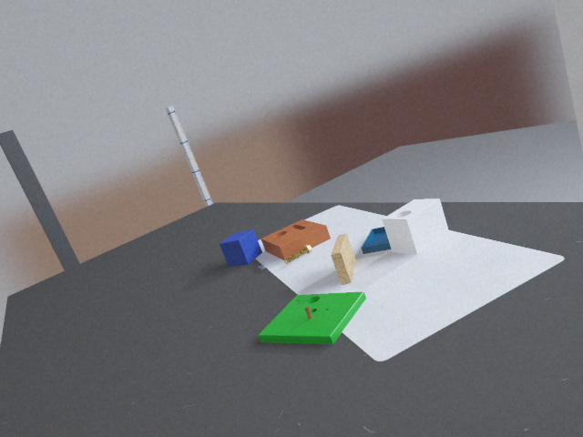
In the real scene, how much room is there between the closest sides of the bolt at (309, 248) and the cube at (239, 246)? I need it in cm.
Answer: ~9.7 centimeters
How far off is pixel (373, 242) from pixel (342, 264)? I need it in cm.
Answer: ~12.2 centimeters
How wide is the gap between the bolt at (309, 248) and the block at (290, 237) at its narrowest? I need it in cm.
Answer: ~0.7 centimeters
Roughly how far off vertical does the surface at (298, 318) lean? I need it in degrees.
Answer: ~90°
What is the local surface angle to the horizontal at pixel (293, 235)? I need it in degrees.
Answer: ~1°
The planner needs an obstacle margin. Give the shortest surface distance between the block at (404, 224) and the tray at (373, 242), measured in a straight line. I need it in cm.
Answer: ~0.8 centimeters
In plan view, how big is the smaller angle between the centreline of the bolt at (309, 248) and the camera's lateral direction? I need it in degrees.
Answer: ~36°
